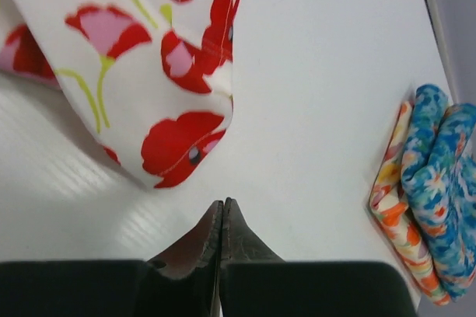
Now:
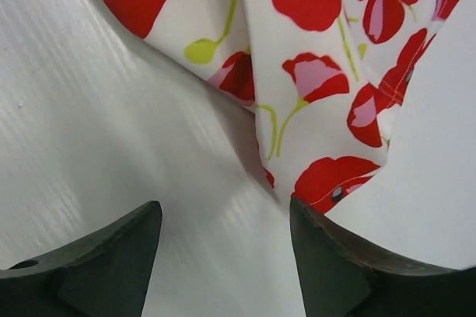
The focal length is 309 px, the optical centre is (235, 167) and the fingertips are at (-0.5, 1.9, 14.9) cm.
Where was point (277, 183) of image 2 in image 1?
[122, 157]
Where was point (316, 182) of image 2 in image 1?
[165, 147]
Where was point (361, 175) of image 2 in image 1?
[211, 130]
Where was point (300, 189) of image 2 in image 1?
[150, 158]
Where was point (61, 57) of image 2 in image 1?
out of view
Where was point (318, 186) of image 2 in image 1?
[169, 151]
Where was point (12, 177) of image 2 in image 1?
out of view
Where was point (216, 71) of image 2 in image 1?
[0, 50]
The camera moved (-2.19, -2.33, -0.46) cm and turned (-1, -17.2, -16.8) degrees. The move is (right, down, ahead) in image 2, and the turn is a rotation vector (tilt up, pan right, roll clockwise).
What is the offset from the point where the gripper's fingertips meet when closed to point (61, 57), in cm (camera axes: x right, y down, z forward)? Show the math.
In image 1: out of view, so can't triangulate
Depth by eye ≈ 13.0 cm
Right of the camera = (x - centre x) * depth / focal length = (61 - 235) * 13.0 / 309 = -7.3 cm
Down from the camera = (y - centre y) * depth / focal length = (57 - 167) * 13.0 / 309 = -4.6 cm
Offset = (right, down, depth) - fingertips = (-7.3, -4.6, 13.0) - (-0.5, 1.9, 14.9) = (-6.8, -6.5, -1.9) cm
Between the fingers? no
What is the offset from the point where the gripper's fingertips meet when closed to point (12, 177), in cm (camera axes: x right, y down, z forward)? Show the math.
In image 1: out of view, so can't triangulate
Depth by eye ≈ 13.2 cm
Right of the camera ≈ -9.7 cm
Down from the camera ≈ 0.5 cm
Offset = (right, down, depth) - fingertips = (-9.7, 0.5, 13.2) - (-0.5, 1.9, 14.9) = (-9.2, -1.4, -1.7) cm
Between the fingers? no
